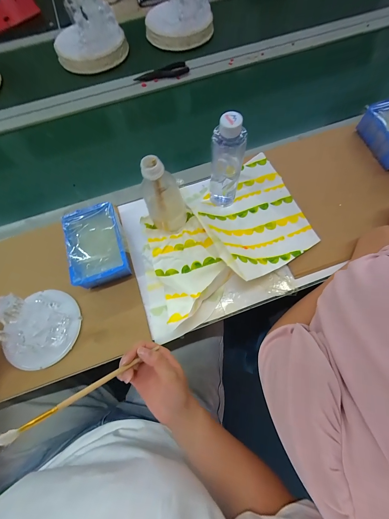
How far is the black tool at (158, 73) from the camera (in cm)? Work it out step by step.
Edge pixels: (135, 81), (186, 65)
True size across the view ≈ 15.3 cm
Size in the image = √((186 − 135)² + (81 − 65)²) = 53 px
Focal length ≈ 220 px
Depth = focal length × true size / size in the image = 220 × 15.3 / 53 = 63.5 cm
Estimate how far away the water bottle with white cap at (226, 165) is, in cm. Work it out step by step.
Edge pixels: (231, 111), (223, 206)
True size across the view ≈ 17.2 cm
Size in the image = √((231 − 223)² + (206 − 111)²) = 95 px
Depth = focal length × true size / size in the image = 220 × 17.2 / 95 = 39.8 cm
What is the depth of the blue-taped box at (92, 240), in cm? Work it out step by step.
Edge pixels: (85, 207), (103, 284)
True size across the view ≈ 14.7 cm
Size in the image = √((103 − 85)² + (284 − 207)²) = 79 px
Depth = focal length × true size / size in the image = 220 × 14.7 / 79 = 40.9 cm
